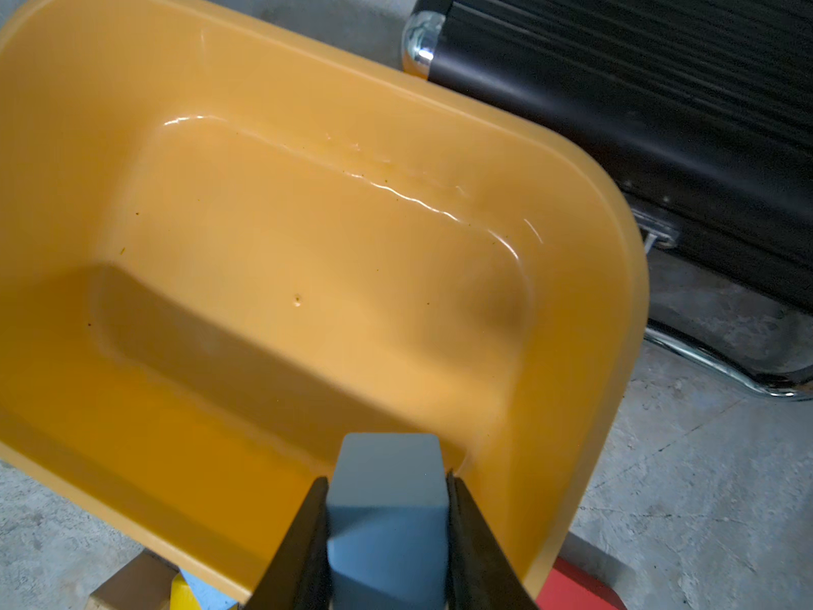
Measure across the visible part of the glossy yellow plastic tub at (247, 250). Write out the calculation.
Physical span ≈ 16.2 cm
Edge pixels: (173, 561), (365, 60)
Span in pixels = √((365 − 173)² + (561 − 60)²) = 537 px
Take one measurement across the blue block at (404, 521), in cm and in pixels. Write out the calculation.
Physical span ≈ 2.6 cm
Edge pixels: (329, 521), (447, 521)
Span in pixels = 447 − 329 = 118 px
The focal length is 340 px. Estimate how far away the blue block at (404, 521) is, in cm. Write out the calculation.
Distance = focal length × physical span ÷ span in pixels = 340 × 2.6 ÷ 118 = 7.5 cm
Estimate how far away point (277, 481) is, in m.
0.153
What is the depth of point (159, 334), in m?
0.182
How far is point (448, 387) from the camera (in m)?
0.164
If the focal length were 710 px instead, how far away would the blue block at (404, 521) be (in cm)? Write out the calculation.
Distance = focal length × physical span ÷ span in pixels = 710 × 2.6 ÷ 118 = 15.6 cm
